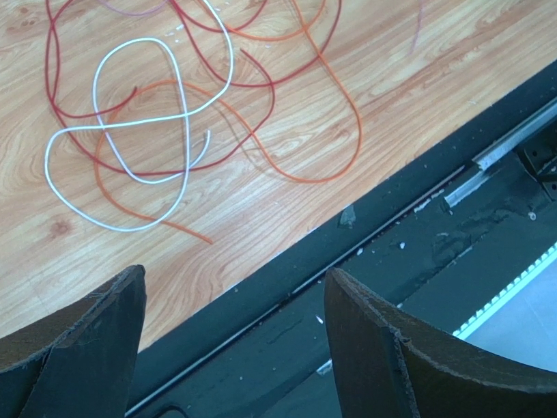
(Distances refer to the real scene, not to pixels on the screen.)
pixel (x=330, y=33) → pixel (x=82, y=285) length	0.31 m
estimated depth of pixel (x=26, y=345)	0.08 m
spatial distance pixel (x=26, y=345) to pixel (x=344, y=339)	0.08 m
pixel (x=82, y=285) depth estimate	0.33 m
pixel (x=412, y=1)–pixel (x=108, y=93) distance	0.31 m
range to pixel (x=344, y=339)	0.12 m
